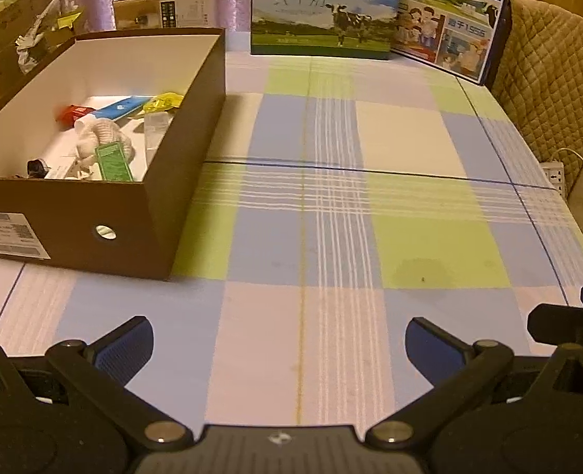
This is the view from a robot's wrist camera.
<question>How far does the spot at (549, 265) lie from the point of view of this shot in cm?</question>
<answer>38.6</answer>
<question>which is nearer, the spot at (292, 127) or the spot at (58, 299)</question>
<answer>spot at (58, 299)</answer>
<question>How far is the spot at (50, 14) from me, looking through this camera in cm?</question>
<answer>93.8</answer>
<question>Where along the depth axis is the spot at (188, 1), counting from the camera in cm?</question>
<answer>57.1</answer>
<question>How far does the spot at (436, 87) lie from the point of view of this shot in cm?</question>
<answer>64.6</answer>
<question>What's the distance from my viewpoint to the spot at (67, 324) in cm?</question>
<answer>30.1</answer>
